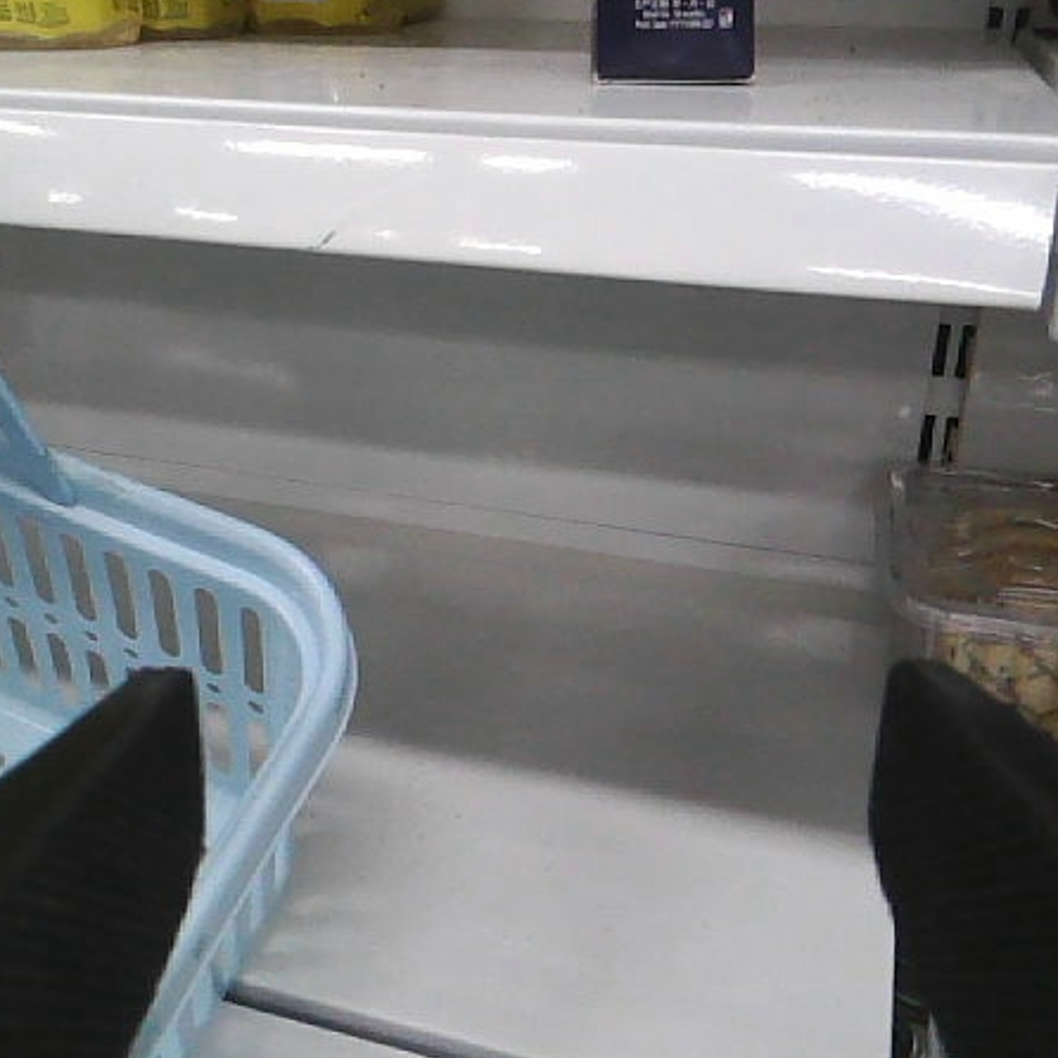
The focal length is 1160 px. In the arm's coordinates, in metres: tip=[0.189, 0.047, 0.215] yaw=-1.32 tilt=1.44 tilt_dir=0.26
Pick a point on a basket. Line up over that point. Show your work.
Basket: at (69, 615)
Where the gripper would land: below the picture
Gap right in the picture ≈ -0.170 m
Gap up in the picture ≈ 0.257 m
Picture right, in the arm's axes = (cos(yaw), sin(yaw)) = (cos(-1.32), sin(-1.32)) = (0.248, -0.969)
Picture up, in the arm's axes = (-sin(yaw), cos(yaw)) = (0.969, 0.248)
Move = gap right × picture right + gap up × picture up = -0.170 × (0.248, -0.969) + 0.257 × (0.969, 0.248) = (0.207, 0.228) m
Goal = tip + move = (0.189, 0.047) + (0.207, 0.228) = (0.396, 0.275) m
Length of the move = √(0.207² + 0.228²) = 0.308 m
Lined up already (within 0.02 m)? 0.308 ≥ 0.02, so no
